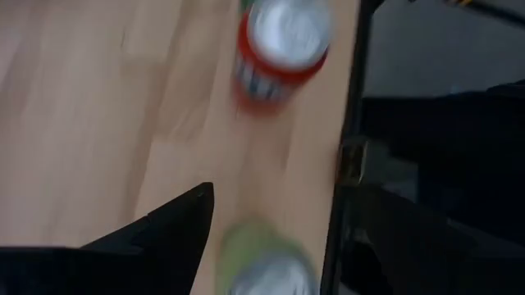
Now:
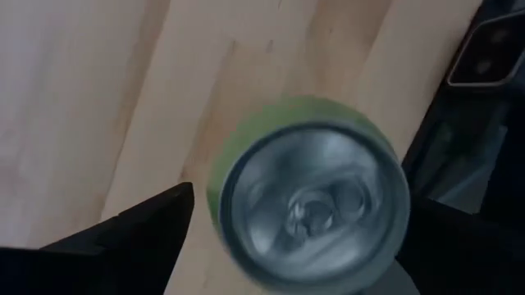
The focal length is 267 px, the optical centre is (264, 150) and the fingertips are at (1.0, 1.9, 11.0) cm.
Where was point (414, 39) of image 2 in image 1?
[310, 154]
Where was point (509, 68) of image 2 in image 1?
[359, 170]
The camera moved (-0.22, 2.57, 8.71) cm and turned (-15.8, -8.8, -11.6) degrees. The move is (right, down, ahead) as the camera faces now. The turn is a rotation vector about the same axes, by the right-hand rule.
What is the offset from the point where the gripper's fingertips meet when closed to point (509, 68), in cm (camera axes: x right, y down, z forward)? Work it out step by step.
Same point in image 1: (359, 170)
Lens distortion: small
With the camera's turn undone = (359, 170) rotated by (15.8, 8.8, 11.6) degrees = (410, 120)
Disparity in x = 410 - 509 = -99 px
Pixels from centre = 410 - 264 = 146 px
Depth = (focal length * move right - pixels from centre * move ahead) / disparity = (267 * (-0.22) - 146 * 8.71) / (-99) = (-58.74 - 1271.66) / (-99) = -1330.4 / (-99) = 13.4 cm
Right of the camera: about 12.5 cm
Down from the camera: about -4.2 cm
From the fingertips = (right, down, depth) - fingertips = (12.5, -4.2, 13.4) - (1.0, 1.9, 11.0) = (11.5, -6.1, 2.4) cm
Between the fingers? no
